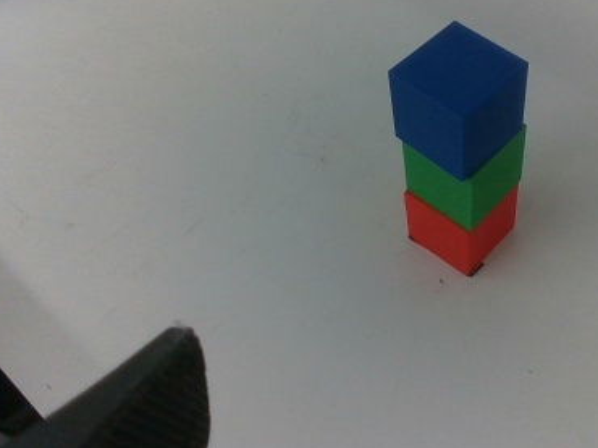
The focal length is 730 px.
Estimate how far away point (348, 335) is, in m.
0.450
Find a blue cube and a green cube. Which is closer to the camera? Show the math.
Blue cube: at (458, 83), depth ≈ 35.0 cm
Green cube: at (464, 199), depth ≈ 40.1 cm
Comparison: 35.0 < 40.1
Closer: blue cube
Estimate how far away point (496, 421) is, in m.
0.412
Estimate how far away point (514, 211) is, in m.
0.463
